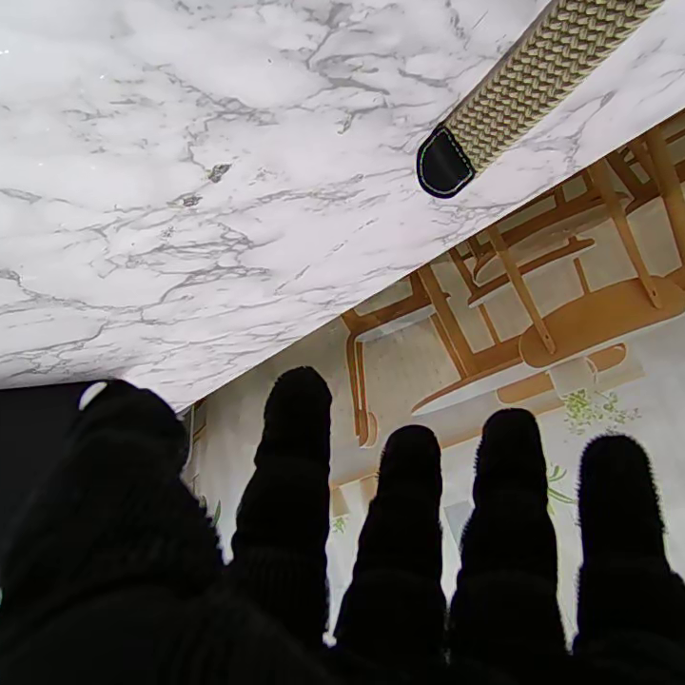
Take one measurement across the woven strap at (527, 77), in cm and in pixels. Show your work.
Actual size ≈ 3.2 cm
Edge pixels: (506, 55), (555, 106)
Size in pixels = √((555 − 506)² + (106 − 55)²) = 71 px
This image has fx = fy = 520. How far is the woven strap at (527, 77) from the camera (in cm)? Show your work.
Distance from the camera = focal length × actual size ÷ size in pixels = 520 × 3.2 ÷ 71 = 23.4 cm
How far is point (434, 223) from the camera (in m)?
0.407
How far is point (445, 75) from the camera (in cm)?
23.6
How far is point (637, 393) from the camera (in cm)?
55.2
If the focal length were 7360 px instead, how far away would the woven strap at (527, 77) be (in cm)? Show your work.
Distance from the camera = focal length × actual size ÷ size in pixels = 7360 × 3.2 ÷ 71 = 331.7 cm
